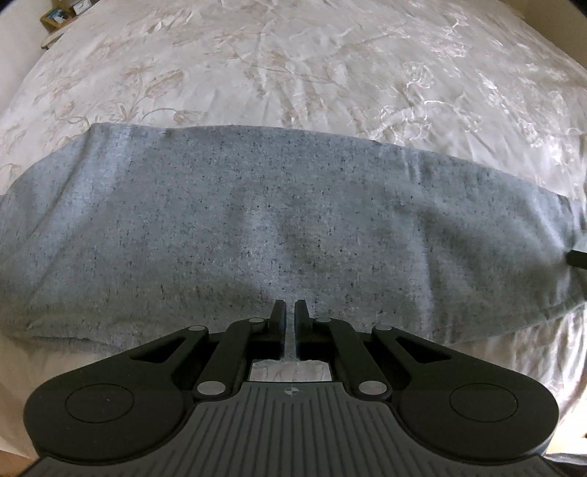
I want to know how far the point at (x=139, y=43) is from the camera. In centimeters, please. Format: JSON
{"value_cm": 33.1}
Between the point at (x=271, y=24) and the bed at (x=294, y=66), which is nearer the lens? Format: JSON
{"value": "bed at (x=294, y=66)"}
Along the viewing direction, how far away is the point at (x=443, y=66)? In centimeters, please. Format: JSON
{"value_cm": 27.7}
